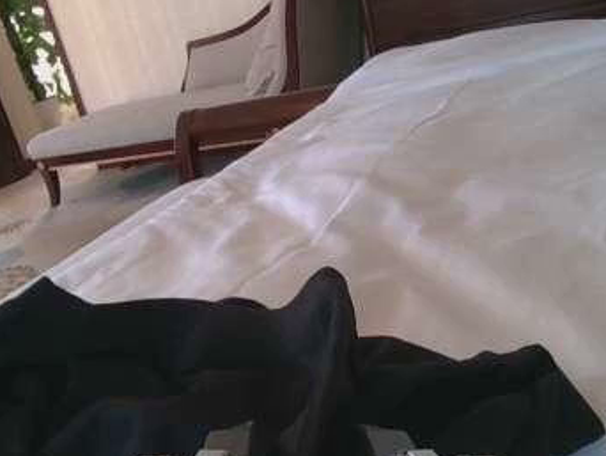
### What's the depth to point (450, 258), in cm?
Approx. 47.5 cm.

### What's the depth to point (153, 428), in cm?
Approx. 26.9 cm.

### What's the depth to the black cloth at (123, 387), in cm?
Approx. 31.3 cm.

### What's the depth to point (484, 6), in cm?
Approx. 272.6 cm.

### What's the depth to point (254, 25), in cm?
Approx. 358.0 cm.

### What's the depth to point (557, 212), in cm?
Approx. 50.3 cm.

